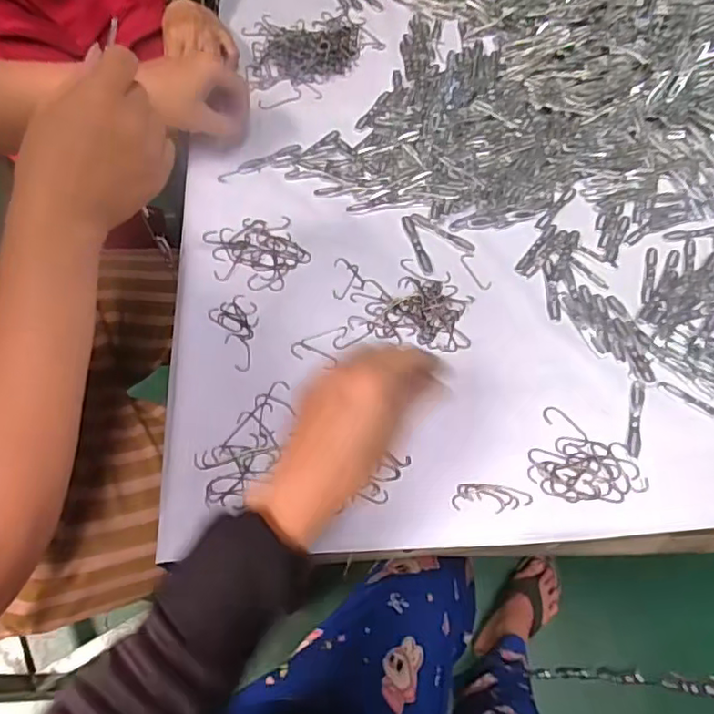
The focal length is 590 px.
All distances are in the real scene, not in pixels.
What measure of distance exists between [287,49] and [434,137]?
20.2 centimetres

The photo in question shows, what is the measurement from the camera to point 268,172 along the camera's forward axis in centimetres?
58.8

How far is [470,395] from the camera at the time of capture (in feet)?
1.596

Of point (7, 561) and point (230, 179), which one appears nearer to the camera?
point (7, 561)

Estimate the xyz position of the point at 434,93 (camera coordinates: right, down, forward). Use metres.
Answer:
(0.083, -0.283, 0.629)

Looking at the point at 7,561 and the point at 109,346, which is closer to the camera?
the point at 7,561

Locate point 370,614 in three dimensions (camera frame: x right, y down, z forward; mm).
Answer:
(12, 240, 548)

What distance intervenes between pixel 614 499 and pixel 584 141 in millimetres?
365

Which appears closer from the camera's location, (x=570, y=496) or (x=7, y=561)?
(x=7, y=561)

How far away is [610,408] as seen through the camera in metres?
0.482

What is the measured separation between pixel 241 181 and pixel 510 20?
1.246 ft

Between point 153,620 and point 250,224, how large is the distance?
366mm

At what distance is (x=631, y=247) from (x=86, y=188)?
0.473 metres

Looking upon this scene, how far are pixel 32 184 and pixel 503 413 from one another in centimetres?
36.8

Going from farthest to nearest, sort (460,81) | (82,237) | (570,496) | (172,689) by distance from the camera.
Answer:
(460,81) → (570,496) → (82,237) → (172,689)

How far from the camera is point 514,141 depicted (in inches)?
23.88

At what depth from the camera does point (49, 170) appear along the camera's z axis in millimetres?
334

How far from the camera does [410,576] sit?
1.943 feet

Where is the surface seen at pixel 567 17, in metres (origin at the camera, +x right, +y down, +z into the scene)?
(0.236, -0.380, 0.658)

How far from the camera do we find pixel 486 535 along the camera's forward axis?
0.435 m

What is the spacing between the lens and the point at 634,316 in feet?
1.714

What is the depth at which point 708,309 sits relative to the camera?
0.529 meters

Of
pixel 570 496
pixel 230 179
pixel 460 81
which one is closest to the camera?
pixel 570 496
